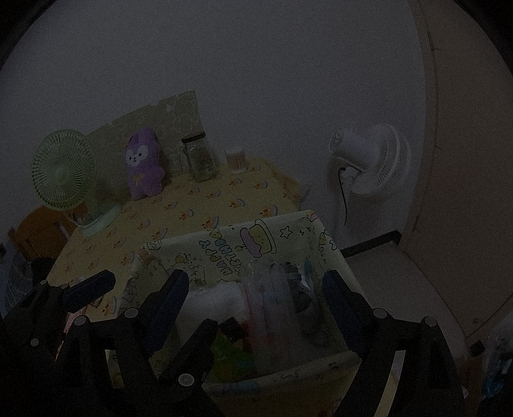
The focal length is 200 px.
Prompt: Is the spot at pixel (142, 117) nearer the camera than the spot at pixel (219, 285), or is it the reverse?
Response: spot at pixel (219, 285)

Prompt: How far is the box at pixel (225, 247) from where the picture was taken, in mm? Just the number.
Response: 208

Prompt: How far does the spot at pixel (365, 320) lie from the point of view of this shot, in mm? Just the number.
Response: 65

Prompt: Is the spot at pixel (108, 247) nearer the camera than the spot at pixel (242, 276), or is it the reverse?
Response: spot at pixel (242, 276)

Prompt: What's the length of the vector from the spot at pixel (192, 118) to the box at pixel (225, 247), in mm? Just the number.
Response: 533

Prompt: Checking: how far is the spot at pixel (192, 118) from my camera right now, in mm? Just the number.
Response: 561

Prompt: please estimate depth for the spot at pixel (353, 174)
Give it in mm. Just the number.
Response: 594

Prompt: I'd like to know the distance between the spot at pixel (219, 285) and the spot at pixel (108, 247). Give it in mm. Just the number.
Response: 356

